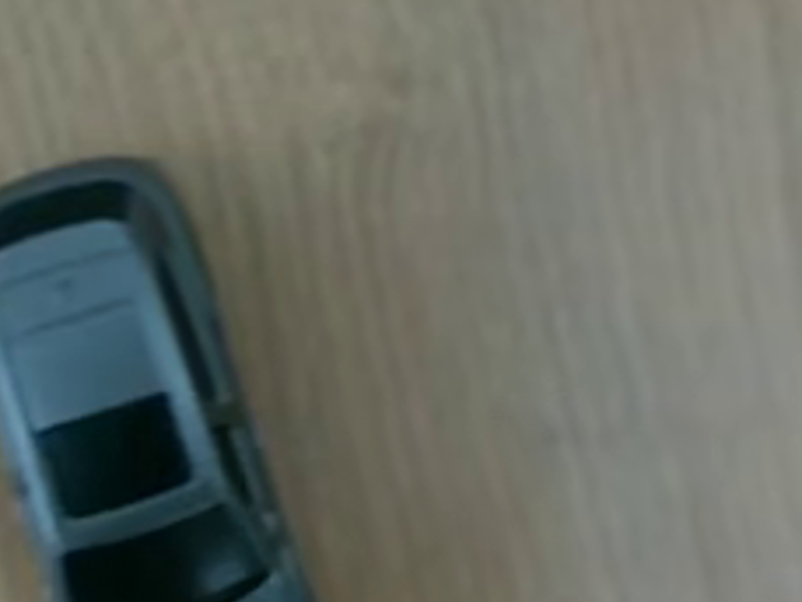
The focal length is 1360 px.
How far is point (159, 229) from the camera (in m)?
0.14
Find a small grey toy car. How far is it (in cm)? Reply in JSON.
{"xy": [127, 460], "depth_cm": 13.9}
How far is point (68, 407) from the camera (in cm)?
13.8
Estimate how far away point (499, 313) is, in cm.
17.0
